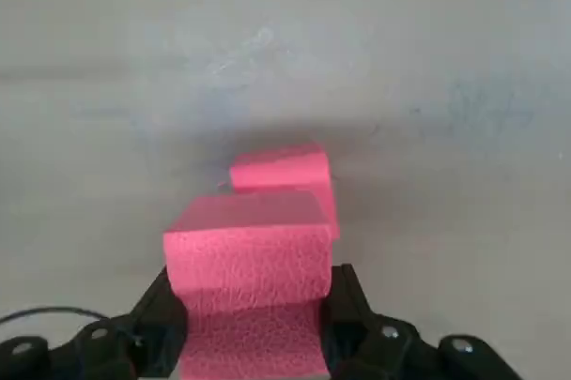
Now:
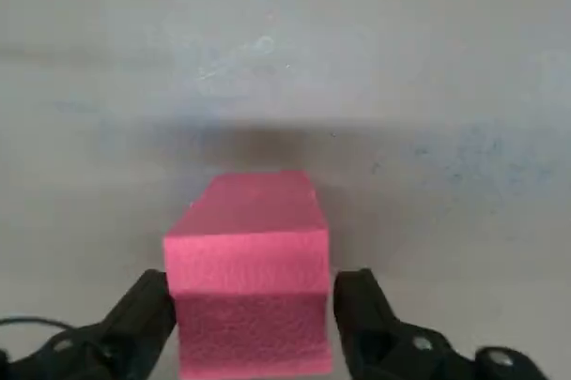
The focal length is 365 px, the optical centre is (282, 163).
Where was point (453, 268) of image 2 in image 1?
[456, 212]
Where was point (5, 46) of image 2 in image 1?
[44, 67]
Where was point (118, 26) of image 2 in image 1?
[137, 37]
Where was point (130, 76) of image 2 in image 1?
[152, 79]
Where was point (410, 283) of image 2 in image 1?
[420, 230]
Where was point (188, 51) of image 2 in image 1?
[199, 50]
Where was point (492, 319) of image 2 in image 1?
[498, 254]
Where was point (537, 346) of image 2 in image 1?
[541, 273]
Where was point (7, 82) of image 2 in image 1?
[49, 98]
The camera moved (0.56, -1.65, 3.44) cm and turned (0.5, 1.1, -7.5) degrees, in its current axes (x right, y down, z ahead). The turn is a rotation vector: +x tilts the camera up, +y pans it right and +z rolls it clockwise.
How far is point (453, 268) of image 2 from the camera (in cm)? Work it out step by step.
Match in image 1: (456, 212)
Lens distortion: small
Corrected for the turn = (456, 212) rotated by (-0.5, -1.1, 7.5) degrees = (440, 236)
Shift in y = 236 - 268 = -32 px
Pixels from centre = 236 - 163 = 73 px
Depth = (focal length * move down - pixels from centre * move ahead) / shift = (365 * (-1.65) - 73 * 3.44) / (-32) = (-602.25 - 251.12) / (-32) = -853.37 / (-32) = 26.7 cm
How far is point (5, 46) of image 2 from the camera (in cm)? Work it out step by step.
Match in image 1: (44, 67)
Lens distortion: small
Corrected for the turn = (44, 67) rotated by (-0.5, -1.1, 7.5) degrees = (49, 38)
Shift in x = 49 - 5 = 44 px
Pixels from centre = 49 - 282 = -233 px
Depth = (focal length * move right - pixels from centre * move ahead) / shift = (365 * 0.56 - (-233) * 3.44) / 44 = (204.4 - (-801.52)) / 44 = 1005.92 / 44 = 22.9 cm
